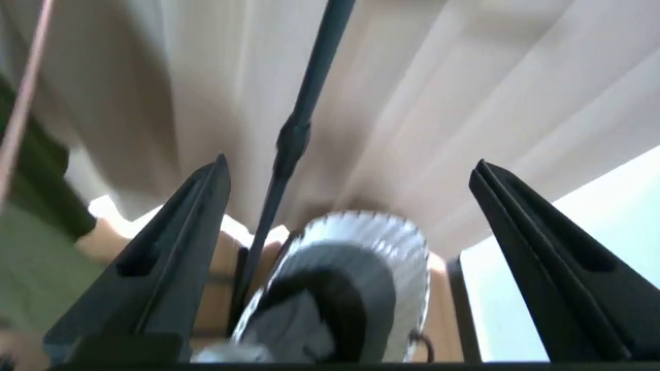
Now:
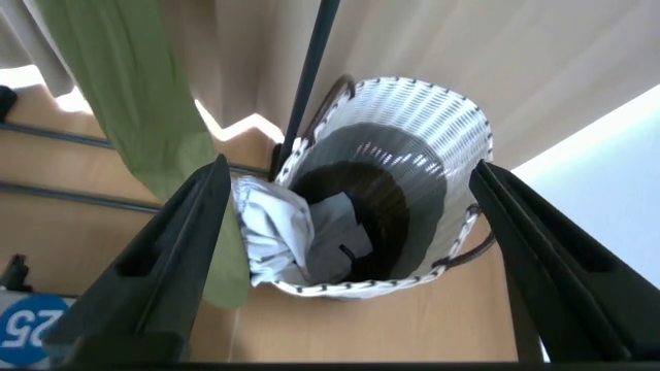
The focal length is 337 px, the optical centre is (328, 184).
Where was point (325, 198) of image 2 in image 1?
[289, 298]
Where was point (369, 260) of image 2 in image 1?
[332, 357]
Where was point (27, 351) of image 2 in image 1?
out of view
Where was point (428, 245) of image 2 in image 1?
[381, 355]
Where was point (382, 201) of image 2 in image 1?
[341, 297]
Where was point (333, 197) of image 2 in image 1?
[296, 296]
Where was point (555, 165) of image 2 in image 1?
[492, 255]
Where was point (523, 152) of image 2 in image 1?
[465, 240]
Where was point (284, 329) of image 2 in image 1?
out of view
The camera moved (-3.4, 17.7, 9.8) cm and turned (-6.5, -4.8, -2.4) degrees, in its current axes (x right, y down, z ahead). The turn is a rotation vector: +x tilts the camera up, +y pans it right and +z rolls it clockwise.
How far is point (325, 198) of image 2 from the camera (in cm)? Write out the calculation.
Same point in image 1: (289, 298)
Lens distortion: small
Corrected for the turn = (289, 298) rotated by (6.5, 4.8, 2.4) degrees = (314, 255)
Parallax in y = 255 - 198 = 57 px
Pixels from centre = 255 - 184 = 71 px
Depth = (focal length * move down - pixels from centre * move ahead) / parallax = (337 * 17.7 - 71 * 9.8) / 57 = (5964.9 - 695.8) / 57 = 5269.1 / 57 = 92.4 cm
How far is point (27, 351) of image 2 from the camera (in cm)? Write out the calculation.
Same point in image 1: out of view, so can't triangulate
Depth: about 49.8 cm
